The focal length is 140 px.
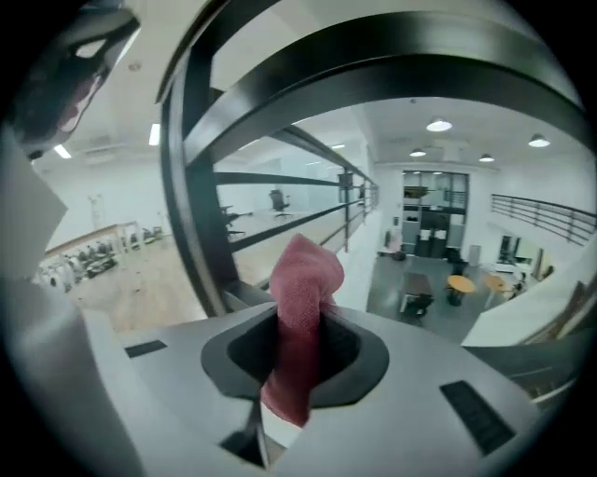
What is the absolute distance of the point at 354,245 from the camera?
5.316 ft

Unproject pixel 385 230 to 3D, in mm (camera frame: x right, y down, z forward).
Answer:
(4738, -273, 7022)

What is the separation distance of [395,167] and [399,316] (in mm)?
6682

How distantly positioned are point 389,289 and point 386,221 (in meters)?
3.796

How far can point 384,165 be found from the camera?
601.0 centimetres

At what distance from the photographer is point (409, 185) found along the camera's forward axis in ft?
19.782

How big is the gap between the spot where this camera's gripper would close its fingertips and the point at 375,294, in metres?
5.703

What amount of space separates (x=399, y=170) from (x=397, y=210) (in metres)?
2.064

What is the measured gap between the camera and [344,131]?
157.83 inches

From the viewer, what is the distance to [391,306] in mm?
3945

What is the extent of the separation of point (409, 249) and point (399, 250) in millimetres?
867

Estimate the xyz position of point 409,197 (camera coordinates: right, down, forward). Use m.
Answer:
(5.839, -1.986, 6.190)

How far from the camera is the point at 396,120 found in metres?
3.563

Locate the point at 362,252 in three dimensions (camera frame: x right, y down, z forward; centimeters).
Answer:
(67.6, 17.7, 142.9)

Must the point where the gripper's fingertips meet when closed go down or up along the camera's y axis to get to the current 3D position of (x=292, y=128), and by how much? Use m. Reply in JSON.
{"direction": "up", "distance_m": 0.503}

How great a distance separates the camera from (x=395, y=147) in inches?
216.95

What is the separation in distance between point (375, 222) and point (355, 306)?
2.495 metres

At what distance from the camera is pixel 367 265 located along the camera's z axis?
3.866 ft

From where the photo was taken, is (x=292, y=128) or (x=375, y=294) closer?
(x=292, y=128)

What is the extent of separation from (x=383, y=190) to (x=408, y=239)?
3095 millimetres

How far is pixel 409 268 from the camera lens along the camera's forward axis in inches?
224.27
